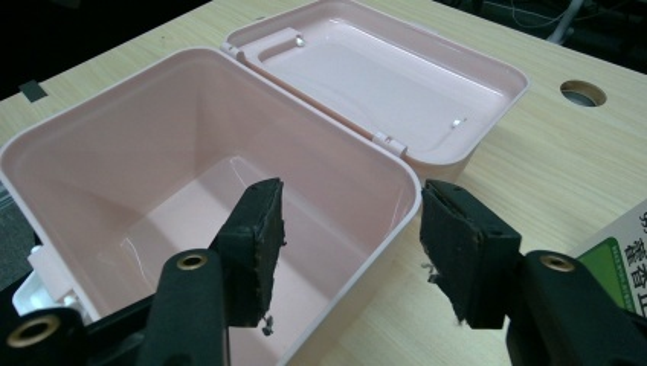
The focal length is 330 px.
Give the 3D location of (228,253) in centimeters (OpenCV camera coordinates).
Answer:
(-2.0, 1.5, 7.2)

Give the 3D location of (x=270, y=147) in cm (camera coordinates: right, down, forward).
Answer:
(-4.5, -3.1, 28.8)

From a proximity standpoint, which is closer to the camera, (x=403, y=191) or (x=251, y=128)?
(x=403, y=191)

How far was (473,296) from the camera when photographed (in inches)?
2.84

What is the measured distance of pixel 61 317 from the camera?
56mm

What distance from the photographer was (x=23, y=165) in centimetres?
20.9

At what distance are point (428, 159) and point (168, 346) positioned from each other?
0.169 metres

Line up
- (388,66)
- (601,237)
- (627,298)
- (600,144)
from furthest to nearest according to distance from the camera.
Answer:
(600,144) > (388,66) > (601,237) > (627,298)

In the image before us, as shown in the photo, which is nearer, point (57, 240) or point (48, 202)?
point (57, 240)

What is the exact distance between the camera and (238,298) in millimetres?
74

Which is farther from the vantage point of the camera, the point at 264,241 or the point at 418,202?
the point at 418,202

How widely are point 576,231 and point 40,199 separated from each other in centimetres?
42.2

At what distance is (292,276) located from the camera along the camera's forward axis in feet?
0.900

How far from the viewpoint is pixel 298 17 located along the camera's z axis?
0.321 m

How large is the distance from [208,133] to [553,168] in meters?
0.346

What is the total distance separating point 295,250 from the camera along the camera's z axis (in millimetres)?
288

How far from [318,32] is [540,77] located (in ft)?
0.974

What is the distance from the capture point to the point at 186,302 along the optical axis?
0.056 m

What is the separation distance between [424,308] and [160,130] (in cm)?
25.8

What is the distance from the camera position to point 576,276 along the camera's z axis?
6.1 cm

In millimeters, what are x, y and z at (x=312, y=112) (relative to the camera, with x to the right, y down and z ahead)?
(-7, -44, 209)

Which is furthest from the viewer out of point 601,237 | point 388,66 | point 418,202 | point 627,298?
point 388,66

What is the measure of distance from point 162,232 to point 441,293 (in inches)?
9.78
